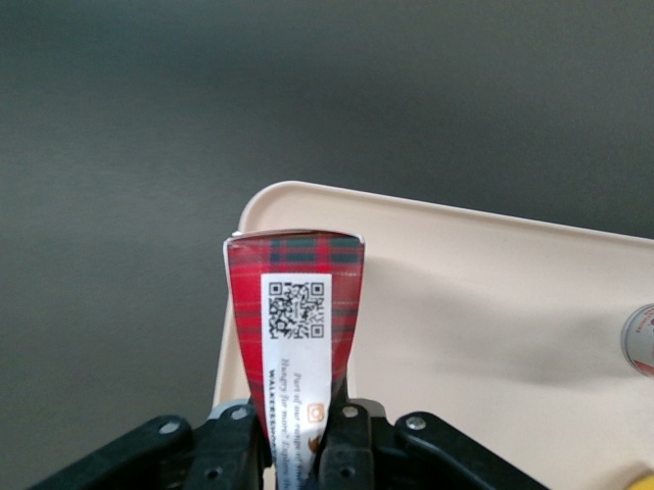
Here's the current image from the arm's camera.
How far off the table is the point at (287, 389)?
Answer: It's 16.4 centimeters up.
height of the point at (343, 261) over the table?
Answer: It's 15.9 centimeters up.
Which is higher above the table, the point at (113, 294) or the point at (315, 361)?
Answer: The point at (315, 361) is higher.
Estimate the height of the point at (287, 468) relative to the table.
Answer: It's 16.4 centimeters up.
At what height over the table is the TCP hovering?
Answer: I'd estimate 10.9 centimeters.
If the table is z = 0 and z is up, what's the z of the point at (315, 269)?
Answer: Its height is 16.2 centimeters.
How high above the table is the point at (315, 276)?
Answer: Its height is 16.3 centimeters.
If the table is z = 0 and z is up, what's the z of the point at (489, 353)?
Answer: Its height is 0.0 centimeters.
